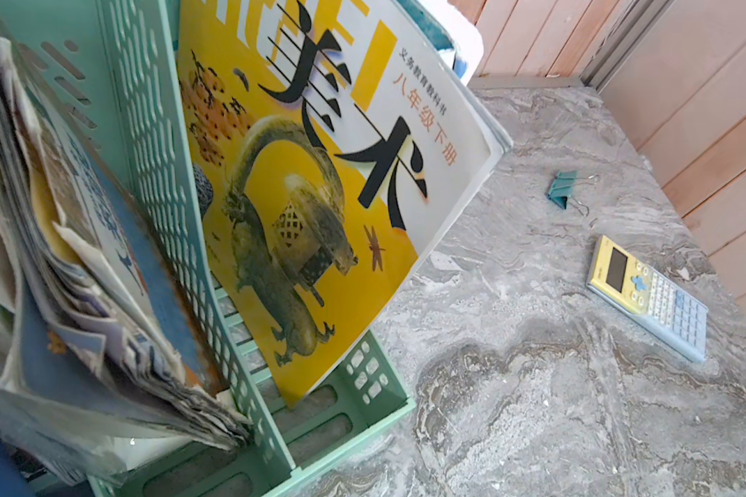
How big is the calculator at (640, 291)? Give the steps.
Actual size ≈ 16.1 cm
Endpoints: (594, 258), (705, 338)
Size in pixels = √((705 − 594)² + (338 − 258)²) = 137 px
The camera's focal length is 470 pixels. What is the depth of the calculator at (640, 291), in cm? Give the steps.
Distance = focal length × actual size ÷ size in pixels = 470 × 16.1 ÷ 137 = 55.2 cm
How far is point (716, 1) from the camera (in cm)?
61.8
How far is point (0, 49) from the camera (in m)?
0.14
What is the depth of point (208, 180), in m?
0.32
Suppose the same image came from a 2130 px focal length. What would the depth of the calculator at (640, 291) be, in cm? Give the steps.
Distance = focal length × actual size ÷ size in pixels = 2130 × 16.1 ÷ 137 = 250.3 cm
